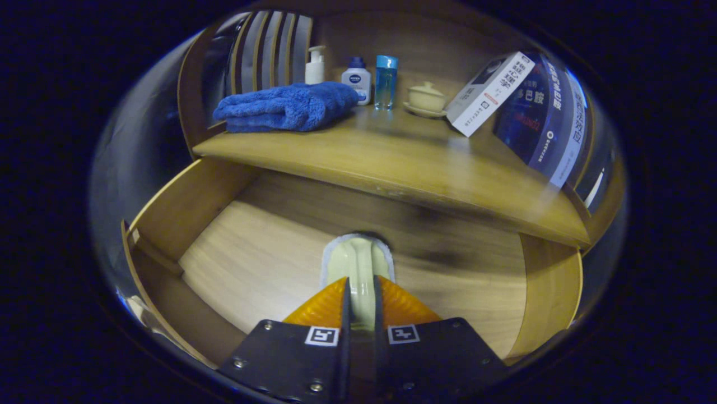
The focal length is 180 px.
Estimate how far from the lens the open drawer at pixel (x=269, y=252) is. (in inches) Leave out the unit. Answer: 7.8
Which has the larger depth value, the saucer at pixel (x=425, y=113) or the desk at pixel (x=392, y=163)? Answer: saucer
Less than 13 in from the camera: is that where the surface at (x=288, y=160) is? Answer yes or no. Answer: Yes
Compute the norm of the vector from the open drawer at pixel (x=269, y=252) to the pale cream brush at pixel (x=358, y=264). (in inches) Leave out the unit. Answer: 4.9
